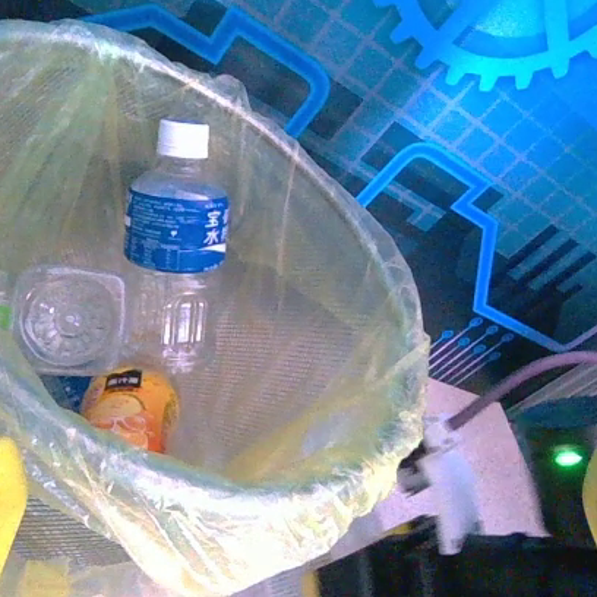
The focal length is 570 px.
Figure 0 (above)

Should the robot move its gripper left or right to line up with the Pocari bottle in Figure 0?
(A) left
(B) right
A

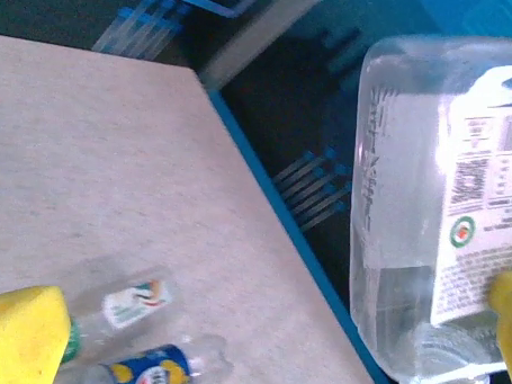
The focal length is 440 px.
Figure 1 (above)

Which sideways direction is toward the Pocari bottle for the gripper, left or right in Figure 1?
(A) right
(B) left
A

